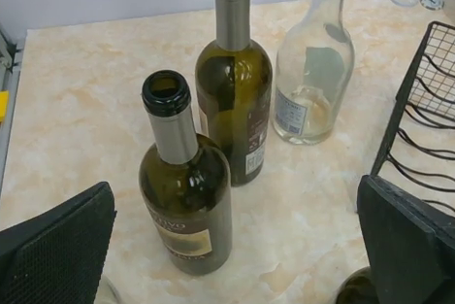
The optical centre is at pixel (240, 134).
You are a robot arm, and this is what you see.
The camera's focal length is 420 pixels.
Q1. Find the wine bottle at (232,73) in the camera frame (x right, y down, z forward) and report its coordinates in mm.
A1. (-7, -54, 374)

